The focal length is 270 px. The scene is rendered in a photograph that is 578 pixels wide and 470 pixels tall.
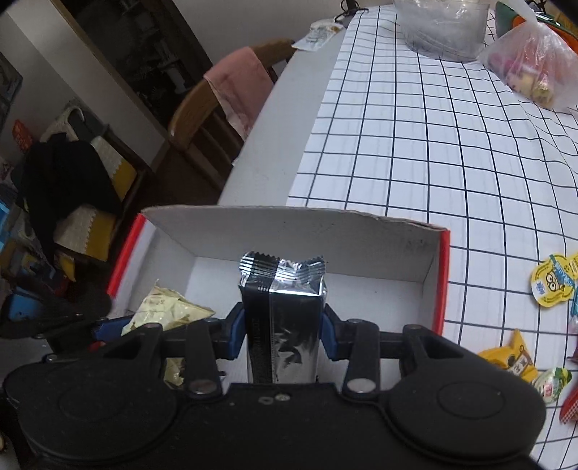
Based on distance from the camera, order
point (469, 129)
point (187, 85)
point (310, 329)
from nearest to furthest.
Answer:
point (310, 329)
point (469, 129)
point (187, 85)

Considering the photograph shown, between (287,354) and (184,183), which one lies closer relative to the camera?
(287,354)

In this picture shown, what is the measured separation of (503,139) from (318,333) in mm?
376

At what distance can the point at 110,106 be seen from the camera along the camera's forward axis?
4.499 ft

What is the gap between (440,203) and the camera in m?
0.262

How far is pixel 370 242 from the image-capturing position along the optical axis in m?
0.192

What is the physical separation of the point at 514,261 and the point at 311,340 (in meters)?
0.243

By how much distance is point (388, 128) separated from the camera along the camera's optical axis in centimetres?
33.3

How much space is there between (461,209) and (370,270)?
134mm

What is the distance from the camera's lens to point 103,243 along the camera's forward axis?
1409mm

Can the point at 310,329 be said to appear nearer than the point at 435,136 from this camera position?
Yes

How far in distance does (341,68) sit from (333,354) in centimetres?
51.3

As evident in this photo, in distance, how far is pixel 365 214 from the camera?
0.166 m

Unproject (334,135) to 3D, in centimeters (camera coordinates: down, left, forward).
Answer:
(-15.9, -7.2, 35.7)

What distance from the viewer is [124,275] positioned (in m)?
0.235

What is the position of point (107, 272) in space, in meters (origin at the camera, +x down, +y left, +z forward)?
(0.164, 1.132, 1.446)

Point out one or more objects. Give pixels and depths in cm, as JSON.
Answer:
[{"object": "silver bar", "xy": [282, 318], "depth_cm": 11.8}]

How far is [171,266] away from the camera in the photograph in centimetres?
30.0
